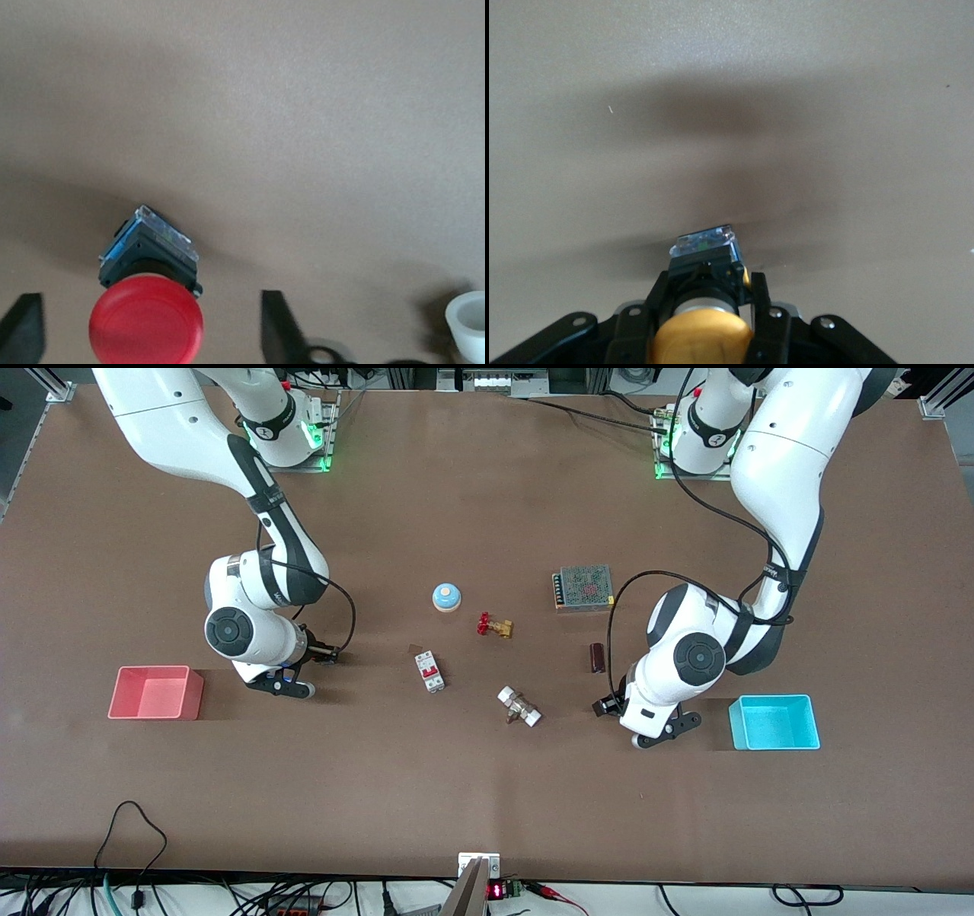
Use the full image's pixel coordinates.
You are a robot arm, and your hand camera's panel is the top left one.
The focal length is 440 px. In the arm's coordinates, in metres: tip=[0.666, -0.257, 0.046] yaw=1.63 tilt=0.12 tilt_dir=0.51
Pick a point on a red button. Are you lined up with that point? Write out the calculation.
Red button: pixel (146, 327)
Spot straight below the gripper: (153, 307)
Gap right in the image ~ -0.002 m
Gap up in the image ~ 0.007 m, ignoring height (the point only appears below the landing spot because of the viewpoint)
Image right, in the arm's axes = (cos(yaw), sin(yaw)) = (cos(1.63), sin(1.63)) = (-0.059, 0.998)
Image up, in the arm's axes = (-sin(yaw), cos(yaw)) = (-0.998, -0.059)
Move = gap right * image right + gap up * image up = -0.002 * (-0.059, 0.998) + 0.007 * (-0.998, -0.059) = (-0.007, -0.002) m
Target = tip + move = (0.666, -0.257) + (-0.007, -0.002) = (0.659, -0.259) m
Length of the move = sqrt((-0.007)**2 + (-0.002)**2) = 0.007 m
Lined up (within 0.02 m)? 0.007 < 0.02, so yes
